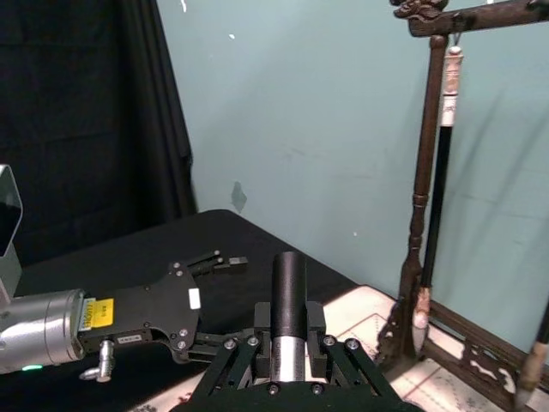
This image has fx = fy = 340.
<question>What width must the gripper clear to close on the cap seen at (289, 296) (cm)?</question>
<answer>About 1.6cm.</answer>
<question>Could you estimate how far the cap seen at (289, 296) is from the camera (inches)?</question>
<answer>About 6.3in.</answer>
